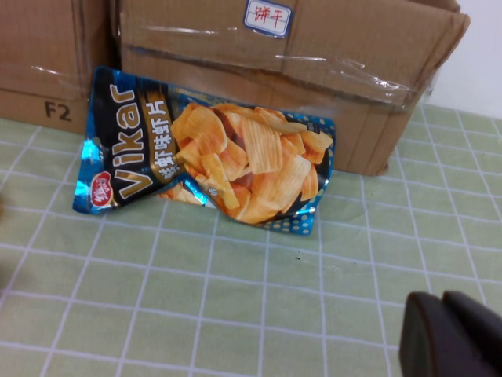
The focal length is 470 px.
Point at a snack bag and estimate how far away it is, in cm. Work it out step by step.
Pixel: (171, 141)
Edge pixels: (85, 139), (328, 179)
Size in pixels = sqrt((328 - 85)^2 + (179 - 139)^2) = 246 px
Real size: about 21.8 cm
Distance = focal length * real size / size in pixels = 470 * 21.8 / 246 = 41.7 cm
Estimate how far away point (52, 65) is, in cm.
43.1
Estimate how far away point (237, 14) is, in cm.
39.6
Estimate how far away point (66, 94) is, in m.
0.453
